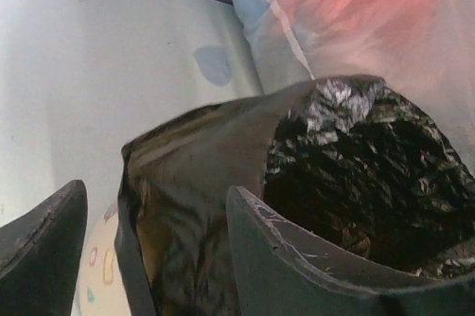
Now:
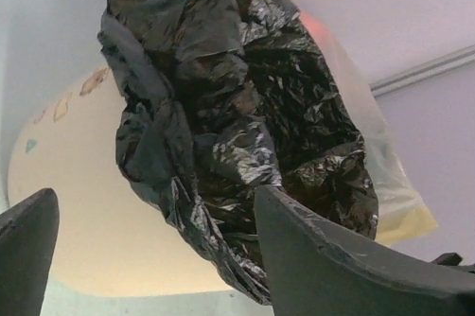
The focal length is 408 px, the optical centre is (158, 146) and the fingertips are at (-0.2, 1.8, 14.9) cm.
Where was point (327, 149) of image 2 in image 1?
[452, 244]
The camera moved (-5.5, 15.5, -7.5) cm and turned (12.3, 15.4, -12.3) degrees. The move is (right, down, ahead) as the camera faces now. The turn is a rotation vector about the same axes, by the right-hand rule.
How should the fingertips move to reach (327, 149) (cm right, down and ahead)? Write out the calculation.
Match in image 1: (452, 244)
Lens distortion: small
Corrected for the turn = (452, 244) rotated by (-12.3, -15.4, 12.3) degrees = (294, 370)
Disparity in y = 370 − 149 = 221 px
Pixels from centre = 370 − 146 = 224 px
Depth = (focal length × move down − pixels from centre × move ahead) ÷ disparity = (408 × 15.5 − 224 × (-7.5)) ÷ 221 = (6324 − (-1680)) ÷ 221 = 8004 ÷ 221 = 36.2 cm
Right of the camera = (x − centre x) × depth ÷ focal length = (327 − 158) × 36.2 ÷ 408 = 15.0 cm
Down from the camera = (y − centre y) × depth ÷ focal length = (149 − 146) × 36.2 ÷ 408 = 0.3 cm
From the fingertips = (right, down, depth) − fingertips = (15.0, 0.3, 36.2) − (-0.2, 1.8, 14.9) = (15.2, -1.5, 21.3) cm
Between the fingers? no
